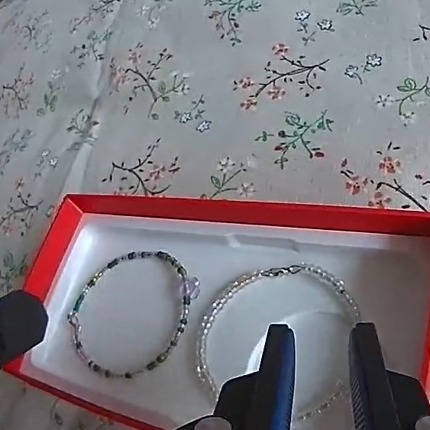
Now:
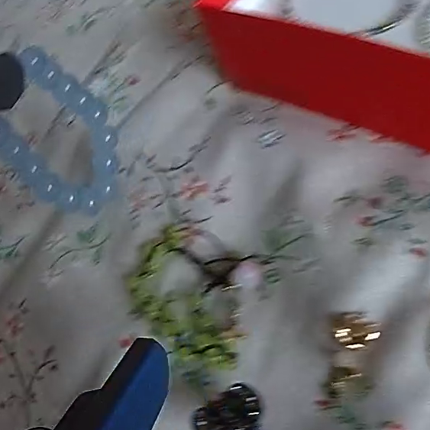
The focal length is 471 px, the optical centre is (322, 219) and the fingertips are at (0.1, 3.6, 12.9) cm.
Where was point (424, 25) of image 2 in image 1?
[198, 344]
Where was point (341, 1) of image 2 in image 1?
[120, 323]
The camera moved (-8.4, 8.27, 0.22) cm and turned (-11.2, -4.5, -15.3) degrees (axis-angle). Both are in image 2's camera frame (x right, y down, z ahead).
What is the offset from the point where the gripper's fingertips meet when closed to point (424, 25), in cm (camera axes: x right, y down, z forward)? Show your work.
Match in image 1: (198, 344)
Lens distortion: too large to triangulate
Depth by eye ~ 18.1 cm
Right of the camera ~ 4.2 cm
Down from the camera ~ -8.1 cm
Offset = (right, down, depth) - fingertips = (4.2, -8.1, 18.1) - (0.1, 3.6, 12.9) = (4.1, -11.7, 5.2) cm
Between the fingers? no
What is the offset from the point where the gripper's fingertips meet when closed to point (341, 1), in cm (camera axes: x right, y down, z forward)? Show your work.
Match in image 1: (120, 323)
Lens distortion: too large to triangulate
Depth by eye ~ 19.4 cm
Right of the camera ~ 0.8 cm
Down from the camera ~ -9.7 cm
Offset = (right, down, depth) - fingertips = (0.8, -9.7, 19.4) - (0.1, 3.6, 12.9) = (0.7, -13.3, 6.5) cm
Between the fingers? no
